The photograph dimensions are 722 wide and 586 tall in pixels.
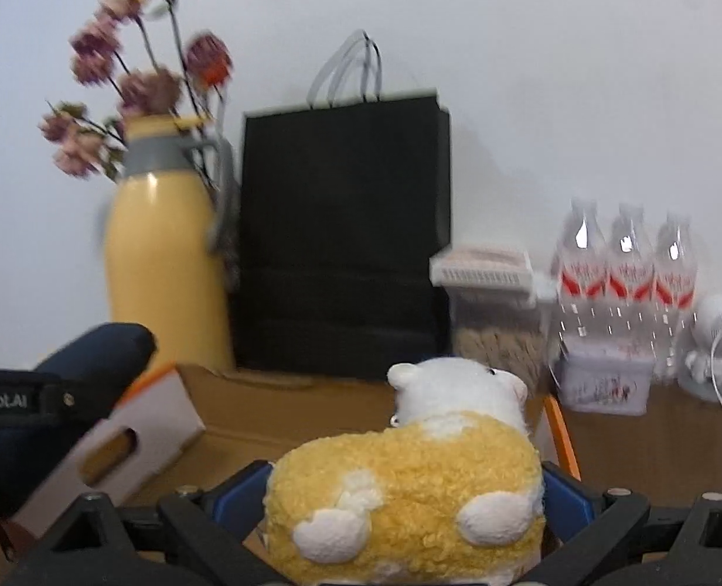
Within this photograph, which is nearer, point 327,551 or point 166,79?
point 327,551

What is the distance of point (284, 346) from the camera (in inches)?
21.26

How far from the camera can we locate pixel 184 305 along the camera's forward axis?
0.428 meters

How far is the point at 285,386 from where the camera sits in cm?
34.3

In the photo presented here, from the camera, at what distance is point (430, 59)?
1.706 ft

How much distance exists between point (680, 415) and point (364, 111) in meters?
0.492

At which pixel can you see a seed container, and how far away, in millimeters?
(490, 315), 437 millimeters

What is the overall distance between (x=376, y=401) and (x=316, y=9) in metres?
0.566

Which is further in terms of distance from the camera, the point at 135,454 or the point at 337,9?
the point at 337,9

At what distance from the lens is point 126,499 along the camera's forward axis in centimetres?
27.5

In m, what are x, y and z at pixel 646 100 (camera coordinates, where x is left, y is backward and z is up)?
(-0.353, -0.436, 0.268)

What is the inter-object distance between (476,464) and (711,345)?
1.658 ft

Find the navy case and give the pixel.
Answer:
[102, 359]

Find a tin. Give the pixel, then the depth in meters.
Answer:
(603, 385), 0.398 meters

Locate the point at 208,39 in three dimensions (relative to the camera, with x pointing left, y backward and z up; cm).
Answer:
(18.0, -42.0, 29.8)

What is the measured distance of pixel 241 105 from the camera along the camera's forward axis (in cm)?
61.7

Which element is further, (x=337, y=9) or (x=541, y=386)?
(x=337, y=9)

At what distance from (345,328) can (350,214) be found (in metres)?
0.131

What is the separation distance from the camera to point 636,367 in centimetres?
38.6

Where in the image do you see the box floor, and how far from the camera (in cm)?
[297,410], 34.5 cm

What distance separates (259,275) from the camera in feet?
1.766
